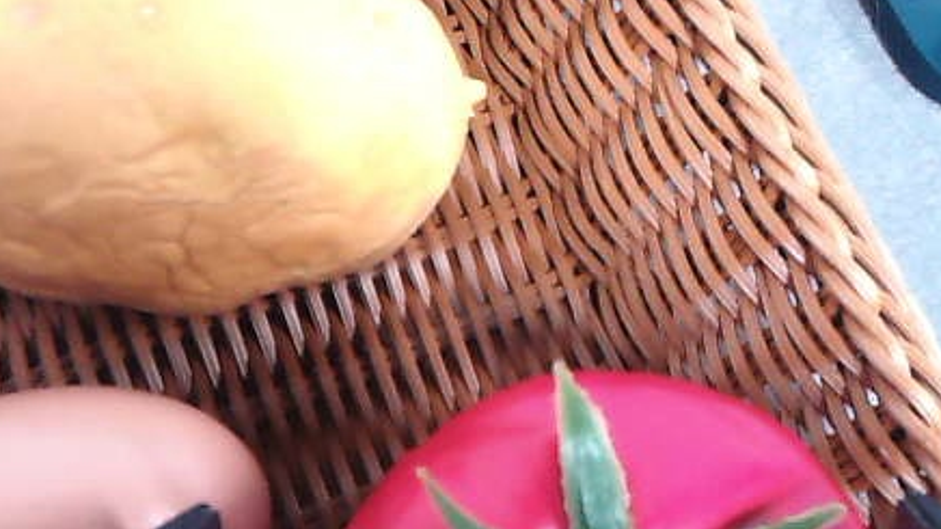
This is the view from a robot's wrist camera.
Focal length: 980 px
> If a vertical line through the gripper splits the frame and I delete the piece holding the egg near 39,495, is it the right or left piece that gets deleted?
left
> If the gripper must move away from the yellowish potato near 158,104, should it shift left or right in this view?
right
